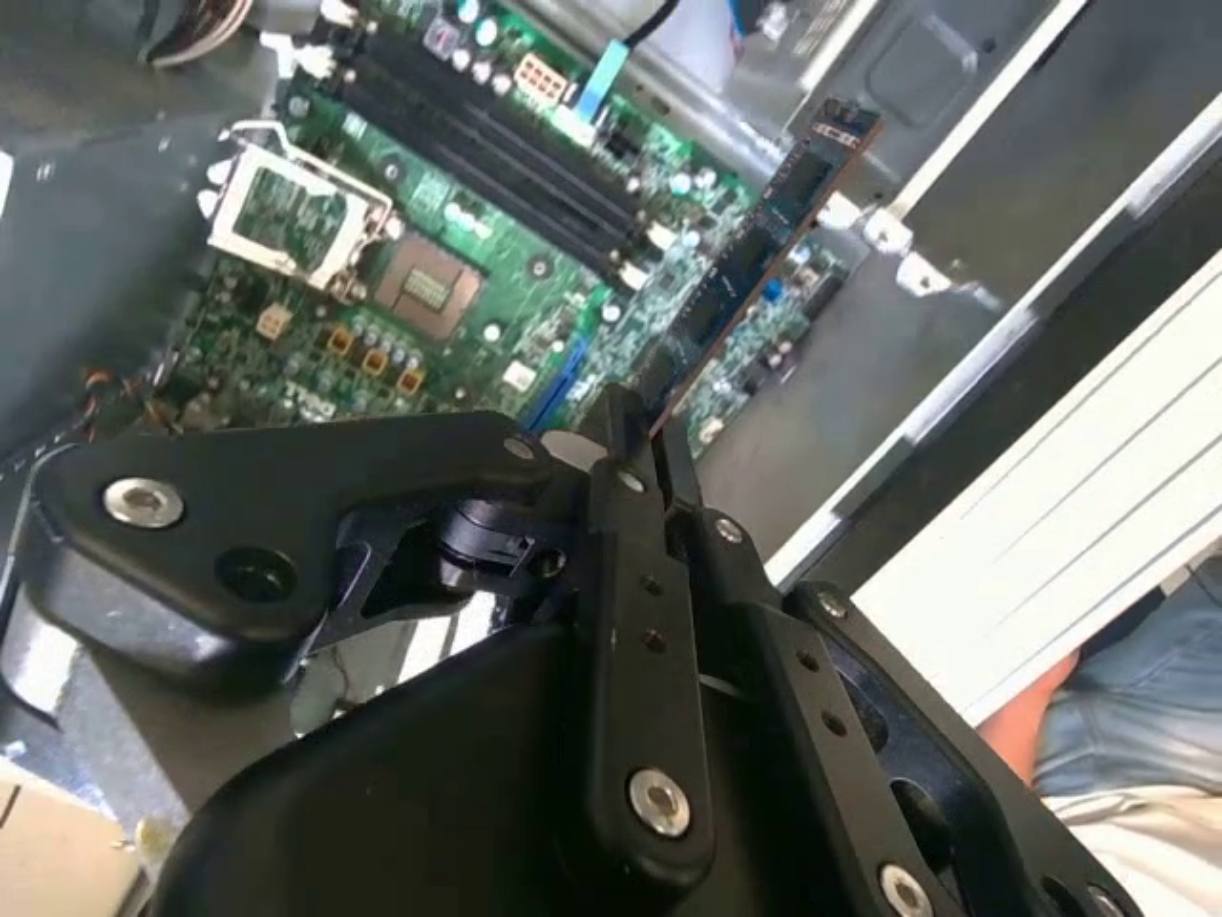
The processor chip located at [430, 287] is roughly 1.5 inches across.
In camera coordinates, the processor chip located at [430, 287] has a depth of 13.8 inches.
